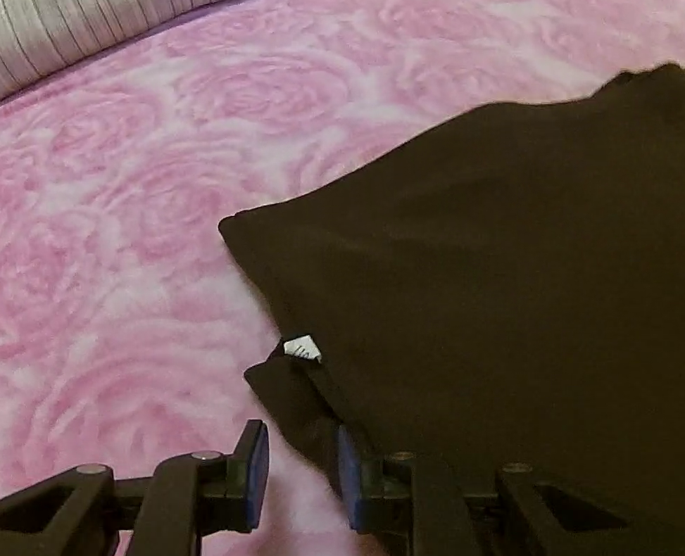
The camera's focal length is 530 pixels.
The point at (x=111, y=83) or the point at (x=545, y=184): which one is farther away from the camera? The point at (x=111, y=83)
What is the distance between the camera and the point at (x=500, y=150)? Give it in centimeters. 25.3 cm
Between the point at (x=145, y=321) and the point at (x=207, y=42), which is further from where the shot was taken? The point at (x=207, y=42)
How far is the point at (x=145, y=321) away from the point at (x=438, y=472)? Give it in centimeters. 16.2 cm
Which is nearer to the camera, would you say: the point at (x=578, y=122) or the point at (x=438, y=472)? The point at (x=438, y=472)
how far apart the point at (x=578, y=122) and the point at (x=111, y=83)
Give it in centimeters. 34.0 cm
